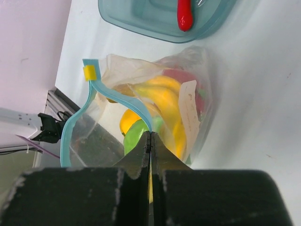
### Verify: the spot at pixel [27, 16] has smaller depth from the camera than the spot at pixel [213, 134]. (yes/no)
No.

### is the spot at pixel [129, 27] nearer to camera compared to the spot at pixel [231, 15]
(yes/no)
No.

### In terms of distance from the camera, does the spot at pixel [281, 50] exceed the spot at pixel [202, 69]? (yes/no)
No.

### what is distance of the spot at pixel [272, 25] to the camera
(in inches) No need to be exact. Spell it out.
Eleven inches.

### What's the as-the-crow-flies distance from the spot at pixel [129, 27] to the spot at pixel [213, 134] (inches)? No need to be exact. Spell it out.
Fourteen inches.

### If you measured straight from the spot at pixel [231, 15] to the spot at pixel [202, 69] with a ruler, what would you get (inches)? No need to be exact. Spell it out.
Four inches.

